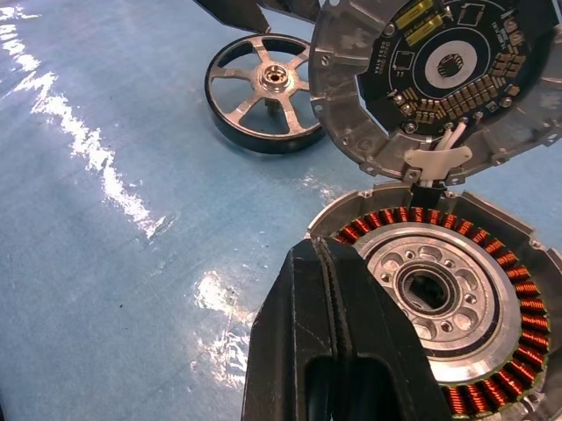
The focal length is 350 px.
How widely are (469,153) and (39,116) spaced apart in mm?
287

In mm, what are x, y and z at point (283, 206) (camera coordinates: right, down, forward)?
(4, -2, 194)

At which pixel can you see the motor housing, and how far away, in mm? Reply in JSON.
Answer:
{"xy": [449, 298], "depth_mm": 124}

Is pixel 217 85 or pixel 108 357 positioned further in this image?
pixel 217 85

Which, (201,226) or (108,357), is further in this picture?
(201,226)

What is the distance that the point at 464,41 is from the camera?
111 millimetres

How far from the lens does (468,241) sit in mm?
137

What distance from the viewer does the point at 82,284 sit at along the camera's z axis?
0.168m

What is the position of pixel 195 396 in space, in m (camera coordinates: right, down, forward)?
(-0.032, 0.074, 0.136)

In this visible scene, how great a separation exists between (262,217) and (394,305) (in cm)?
12.4

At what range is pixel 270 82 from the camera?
21.4 cm

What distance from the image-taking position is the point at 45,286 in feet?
0.553

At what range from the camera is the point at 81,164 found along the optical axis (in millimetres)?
223

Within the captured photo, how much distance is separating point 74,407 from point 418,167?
0.167 meters

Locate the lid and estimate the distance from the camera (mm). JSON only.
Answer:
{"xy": [430, 79], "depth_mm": 122}

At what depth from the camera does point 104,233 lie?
18.7 centimetres

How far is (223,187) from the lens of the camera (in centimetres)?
20.5

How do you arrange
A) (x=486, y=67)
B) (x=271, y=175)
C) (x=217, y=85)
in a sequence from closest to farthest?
(x=486, y=67)
(x=271, y=175)
(x=217, y=85)
